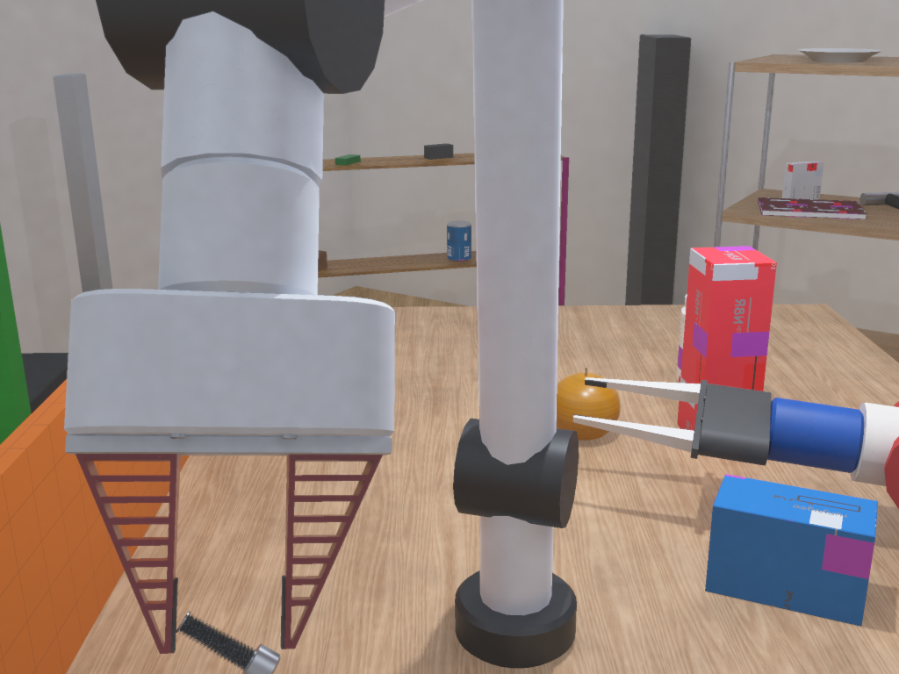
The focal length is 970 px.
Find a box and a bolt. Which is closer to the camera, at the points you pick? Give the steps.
Box: at (792, 548), depth ≈ 76.6 cm
Bolt: at (230, 647), depth ≈ 31.1 cm
Compare the depths: 31.1 < 76.6
Answer: bolt
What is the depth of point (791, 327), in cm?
145.0
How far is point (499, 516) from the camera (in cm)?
70.0
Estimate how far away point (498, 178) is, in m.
0.60
